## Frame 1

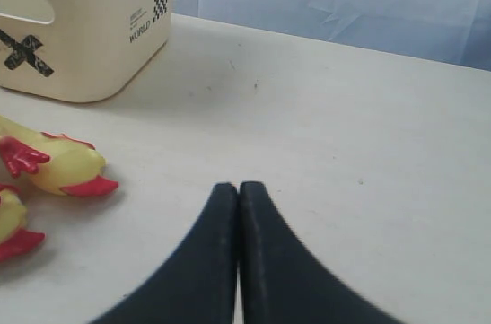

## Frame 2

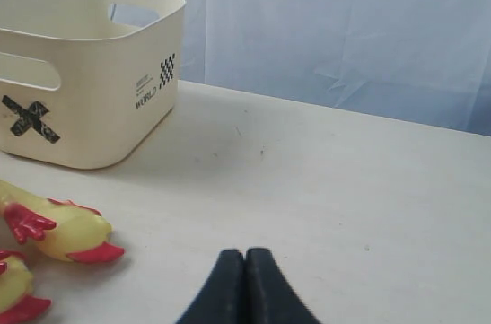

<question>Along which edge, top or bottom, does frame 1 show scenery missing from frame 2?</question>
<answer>bottom</answer>
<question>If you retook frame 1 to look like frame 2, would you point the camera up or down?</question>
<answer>up</answer>
